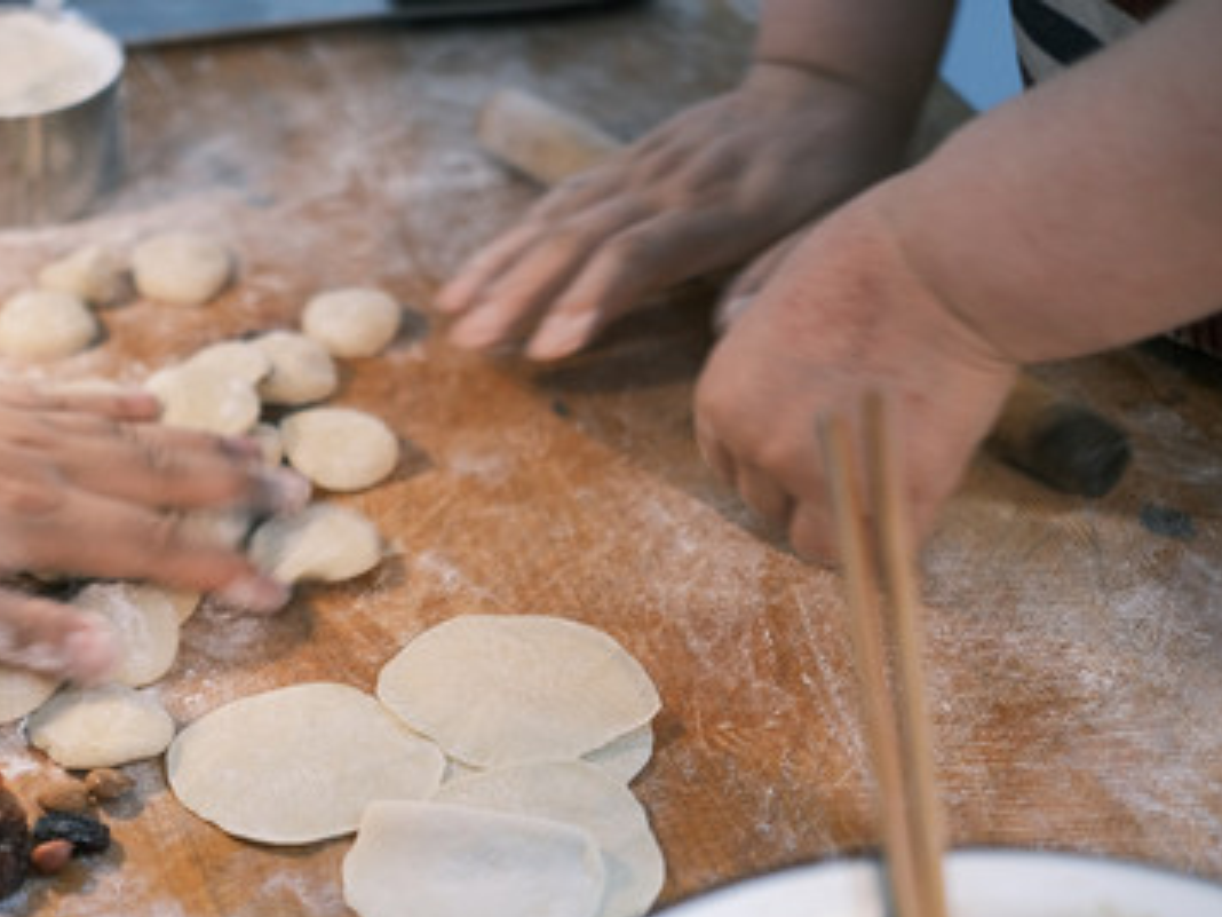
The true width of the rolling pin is twenty-five millimetres.
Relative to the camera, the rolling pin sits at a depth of eight hundred eighty-seven millimetres.
